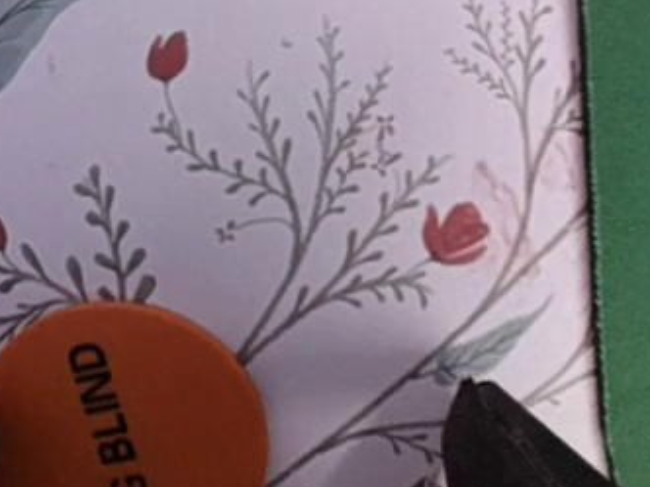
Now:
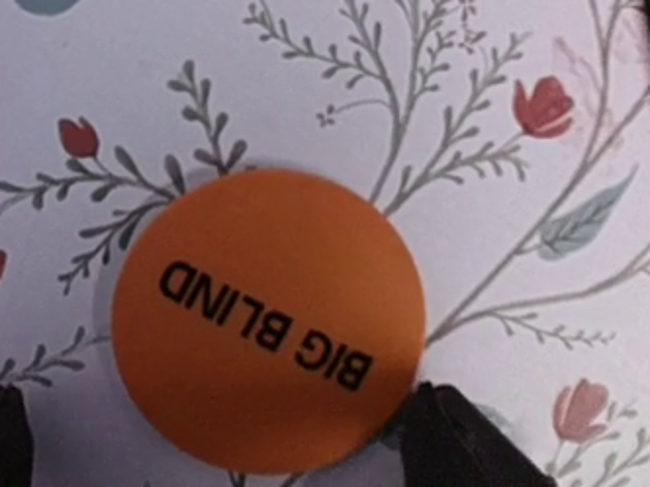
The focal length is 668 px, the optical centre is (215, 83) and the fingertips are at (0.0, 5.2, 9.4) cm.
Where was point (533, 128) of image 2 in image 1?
[442, 254]
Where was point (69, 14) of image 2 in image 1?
out of view
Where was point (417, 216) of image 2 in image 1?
[310, 335]
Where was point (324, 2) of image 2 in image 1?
[234, 115]
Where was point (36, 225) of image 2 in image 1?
out of view
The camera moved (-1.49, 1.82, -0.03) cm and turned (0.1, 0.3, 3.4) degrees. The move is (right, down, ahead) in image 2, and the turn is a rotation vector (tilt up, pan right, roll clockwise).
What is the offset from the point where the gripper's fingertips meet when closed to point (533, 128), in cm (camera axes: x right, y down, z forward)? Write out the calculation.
Same point in image 1: (442, 254)
Lens distortion: significant, but it mostly cancels in the depth
With the camera's turn undone = (442, 254) rotated by (-0.1, -0.3, -3.4) degrees = (448, 241)
Parallax in y = 241 - 128 = 113 px
Pixels from centre = 241 - 83 = 158 px
Depth = (focal length × move down - pixels from centre × move ahead) / parallax = (668 × 1.82 - 158 × (-0.03)) / 113 = (1215.76 - (-4.74)) / 113 = 1220.5 / 113 = 10.8 cm
Right of the camera ≈ 5.6 cm
Down from the camera ≈ 0.8 cm
Offset = (right, down, depth) - fingertips = (5.6, 0.8, 10.8) - (0.0, 5.2, 9.4) = (5.6, -4.4, 1.4) cm
Is that point where the fingertips would close? no
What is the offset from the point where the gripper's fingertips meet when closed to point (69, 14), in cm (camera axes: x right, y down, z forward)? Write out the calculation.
Same point in image 1: out of view, so can't triangulate
Depth ≈ 10.9 cm
Right of the camera = (x - centre x) × depth / focal length = (69 - 215) × 10.9 / 668 = -2.4 cm
Down from the camera = (y - centre y) × depth / focal length = (14 - 83) × 10.9 / 668 = -1.1 cm
Offset = (right, down, depth) - fingertips = (-2.4, -1.1, 10.9) - (0.0, 5.2, 9.4) = (-2.4, -6.3, 1.5) cm
Is that point where the fingertips would close? no
